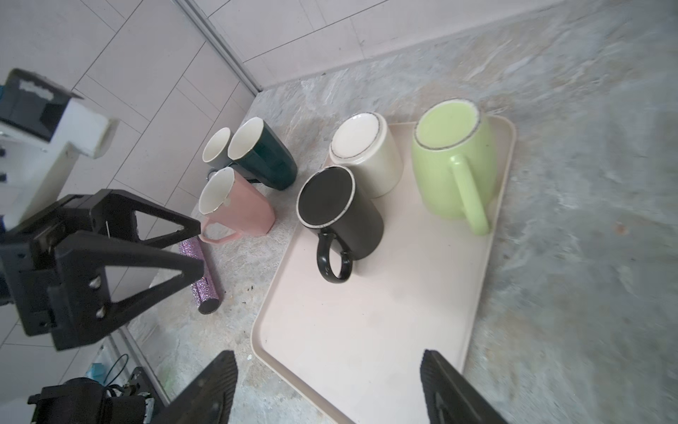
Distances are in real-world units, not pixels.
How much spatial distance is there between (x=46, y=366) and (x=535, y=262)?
3.062 ft

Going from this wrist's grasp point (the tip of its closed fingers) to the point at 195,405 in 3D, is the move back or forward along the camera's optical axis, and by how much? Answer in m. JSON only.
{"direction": "back", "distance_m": 0.030}

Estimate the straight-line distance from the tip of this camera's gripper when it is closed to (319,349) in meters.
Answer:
0.23

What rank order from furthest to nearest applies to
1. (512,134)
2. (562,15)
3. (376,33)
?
(376,33) > (562,15) > (512,134)

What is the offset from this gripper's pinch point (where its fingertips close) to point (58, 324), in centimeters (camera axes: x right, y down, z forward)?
(-16.2, 0.3, 5.0)

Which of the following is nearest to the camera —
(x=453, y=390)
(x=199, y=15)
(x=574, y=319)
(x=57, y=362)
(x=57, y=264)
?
(x=453, y=390)

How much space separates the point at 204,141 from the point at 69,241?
65.7 centimetres

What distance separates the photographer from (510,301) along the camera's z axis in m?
0.23

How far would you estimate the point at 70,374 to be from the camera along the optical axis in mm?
570

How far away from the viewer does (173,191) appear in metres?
0.67

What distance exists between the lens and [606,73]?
26.6cm

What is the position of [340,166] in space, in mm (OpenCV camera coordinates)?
(16, -67, 278)

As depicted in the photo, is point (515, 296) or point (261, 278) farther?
point (261, 278)

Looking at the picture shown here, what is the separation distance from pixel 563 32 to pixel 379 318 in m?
0.42

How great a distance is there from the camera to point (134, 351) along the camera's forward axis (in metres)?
0.53

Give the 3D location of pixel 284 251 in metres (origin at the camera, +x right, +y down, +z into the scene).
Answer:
(-0.072, 0.037, 0.412)

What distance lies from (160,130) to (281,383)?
0.65m

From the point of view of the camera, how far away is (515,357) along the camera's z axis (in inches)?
8.33

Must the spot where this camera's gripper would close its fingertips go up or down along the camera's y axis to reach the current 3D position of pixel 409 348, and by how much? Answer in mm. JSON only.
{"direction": "down", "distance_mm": 69}

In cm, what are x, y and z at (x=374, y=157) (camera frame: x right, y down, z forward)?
(6.0, -8.2, 29.4)

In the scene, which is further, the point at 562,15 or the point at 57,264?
the point at 562,15

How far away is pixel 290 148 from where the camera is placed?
530 mm

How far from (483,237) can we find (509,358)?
110mm

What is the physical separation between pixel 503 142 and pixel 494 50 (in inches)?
6.67

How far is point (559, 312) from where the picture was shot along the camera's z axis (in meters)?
0.21

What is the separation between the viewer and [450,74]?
379 mm

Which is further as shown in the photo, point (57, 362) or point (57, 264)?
point (57, 362)
